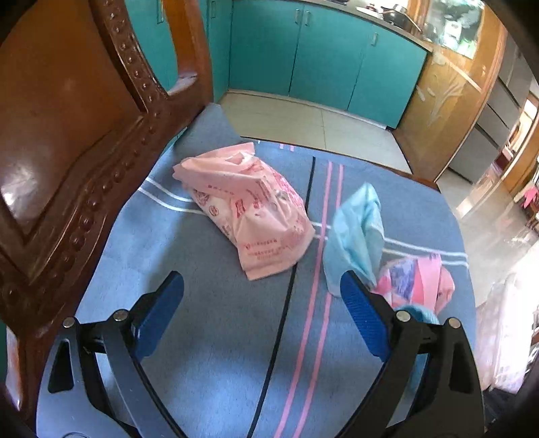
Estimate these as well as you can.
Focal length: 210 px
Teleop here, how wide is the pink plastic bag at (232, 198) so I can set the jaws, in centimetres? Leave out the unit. 6.3
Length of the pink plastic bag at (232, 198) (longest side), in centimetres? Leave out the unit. 11.4
